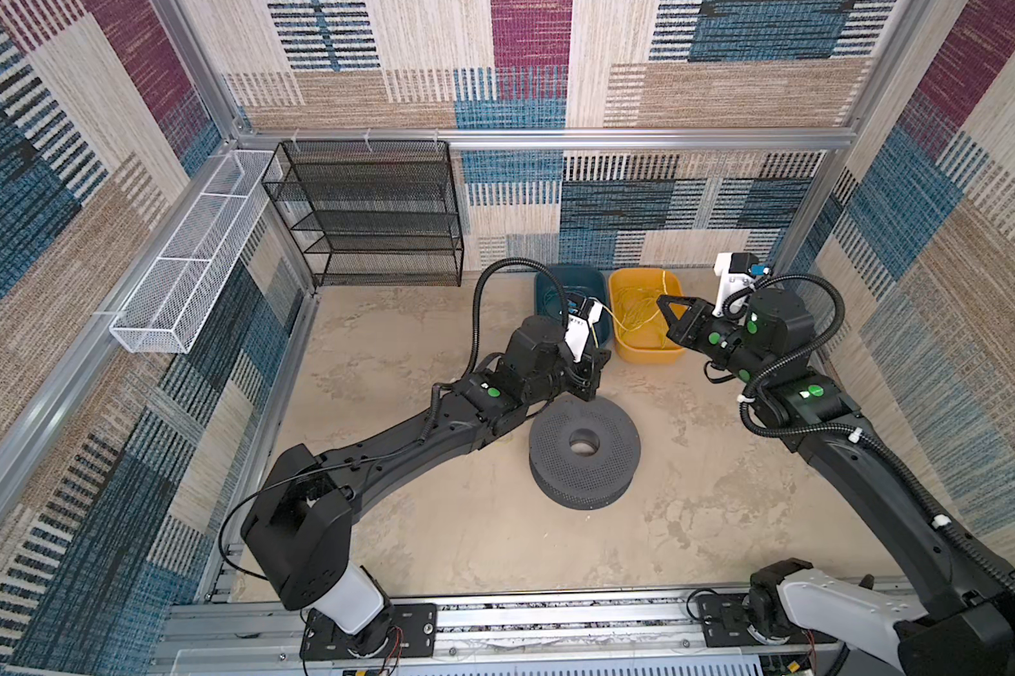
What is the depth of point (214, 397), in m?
0.887
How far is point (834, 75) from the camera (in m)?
0.915
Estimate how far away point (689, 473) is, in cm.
91.1
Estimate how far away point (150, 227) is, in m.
0.753
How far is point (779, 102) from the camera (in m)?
0.953
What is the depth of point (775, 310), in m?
0.546
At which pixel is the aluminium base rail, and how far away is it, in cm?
(607, 642), 73.3 cm
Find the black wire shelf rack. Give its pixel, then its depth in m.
(356, 212), 1.122 m
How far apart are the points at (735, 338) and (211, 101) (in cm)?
97.0
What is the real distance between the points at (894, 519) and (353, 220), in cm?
109.6
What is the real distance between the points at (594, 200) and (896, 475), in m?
0.812
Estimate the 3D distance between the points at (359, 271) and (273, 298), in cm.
21.4
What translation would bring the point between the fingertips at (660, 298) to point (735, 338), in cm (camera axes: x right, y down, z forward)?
6.4, 5.8, -11.6
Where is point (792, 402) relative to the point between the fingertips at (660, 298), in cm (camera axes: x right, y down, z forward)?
8.3, 12.3, -21.8
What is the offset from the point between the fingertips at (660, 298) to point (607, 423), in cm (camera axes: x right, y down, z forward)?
-5.5, 22.2, 15.2
